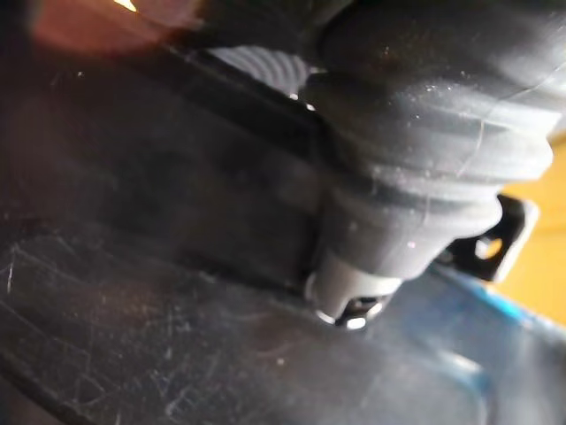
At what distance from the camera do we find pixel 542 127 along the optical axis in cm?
5.6

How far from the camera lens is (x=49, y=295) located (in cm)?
10.0

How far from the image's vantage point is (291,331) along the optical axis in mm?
109

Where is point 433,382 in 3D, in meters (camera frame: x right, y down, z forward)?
(0.063, 0.072, 0.118)

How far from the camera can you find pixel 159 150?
0.355 feet

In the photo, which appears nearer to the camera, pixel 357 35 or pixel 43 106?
pixel 357 35

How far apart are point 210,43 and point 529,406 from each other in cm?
20.2

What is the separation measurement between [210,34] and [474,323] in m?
0.17

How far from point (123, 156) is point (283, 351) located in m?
0.10

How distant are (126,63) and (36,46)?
3.5 centimetres

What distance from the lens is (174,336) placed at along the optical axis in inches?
4.07

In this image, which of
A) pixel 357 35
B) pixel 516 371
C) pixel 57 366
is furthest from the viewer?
pixel 516 371

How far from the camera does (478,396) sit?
0.397ft

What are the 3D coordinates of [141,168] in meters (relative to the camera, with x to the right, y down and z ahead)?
(-0.060, -0.021, 0.109)

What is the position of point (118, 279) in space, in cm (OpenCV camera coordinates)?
(-6.8, 2.4, 10.7)

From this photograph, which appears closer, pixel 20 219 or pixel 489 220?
pixel 489 220

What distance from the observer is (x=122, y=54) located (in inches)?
4.08

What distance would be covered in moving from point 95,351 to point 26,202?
6.5 cm

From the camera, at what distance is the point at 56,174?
0.11 metres

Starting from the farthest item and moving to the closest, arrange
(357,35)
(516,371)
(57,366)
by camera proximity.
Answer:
(516,371)
(57,366)
(357,35)

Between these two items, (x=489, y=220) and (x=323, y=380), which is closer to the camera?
(x=489, y=220)

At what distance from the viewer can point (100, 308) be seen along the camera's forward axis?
0.10 metres

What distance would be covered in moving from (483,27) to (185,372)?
0.410 ft
